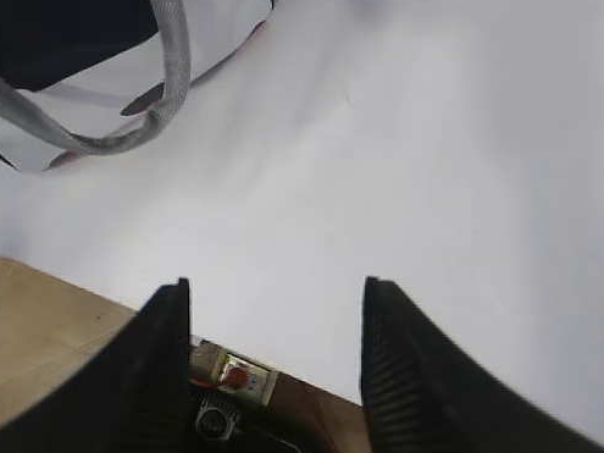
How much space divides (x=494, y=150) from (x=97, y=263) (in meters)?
0.310

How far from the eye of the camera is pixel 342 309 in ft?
1.422

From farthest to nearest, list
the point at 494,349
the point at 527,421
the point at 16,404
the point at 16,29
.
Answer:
1. the point at 16,404
2. the point at 494,349
3. the point at 16,29
4. the point at 527,421

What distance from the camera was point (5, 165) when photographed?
47.2 cm

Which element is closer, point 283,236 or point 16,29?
point 16,29

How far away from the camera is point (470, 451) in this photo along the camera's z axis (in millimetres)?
68

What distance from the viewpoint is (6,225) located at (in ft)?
1.528

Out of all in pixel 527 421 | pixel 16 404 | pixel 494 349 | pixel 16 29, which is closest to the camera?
pixel 527 421

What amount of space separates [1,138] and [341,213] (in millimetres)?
240

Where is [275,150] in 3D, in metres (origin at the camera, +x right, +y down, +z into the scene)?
(-0.021, -0.059, 0.460)

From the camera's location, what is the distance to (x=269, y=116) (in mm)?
466

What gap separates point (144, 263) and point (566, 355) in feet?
0.997

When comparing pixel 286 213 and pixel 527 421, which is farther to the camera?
pixel 286 213

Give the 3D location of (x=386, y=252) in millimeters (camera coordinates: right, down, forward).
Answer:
(61, 18, 437)

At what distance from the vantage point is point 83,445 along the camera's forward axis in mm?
68

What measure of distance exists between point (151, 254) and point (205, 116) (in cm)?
11.7

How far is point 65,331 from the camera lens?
1275 millimetres

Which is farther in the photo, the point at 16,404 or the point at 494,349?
the point at 16,404

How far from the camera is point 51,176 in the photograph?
1.537ft

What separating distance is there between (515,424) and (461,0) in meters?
0.448

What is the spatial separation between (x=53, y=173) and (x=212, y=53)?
0.160m

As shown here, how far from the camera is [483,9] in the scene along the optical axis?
0.461 meters

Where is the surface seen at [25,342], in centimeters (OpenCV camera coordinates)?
(-59.3, 24.8, 128.3)
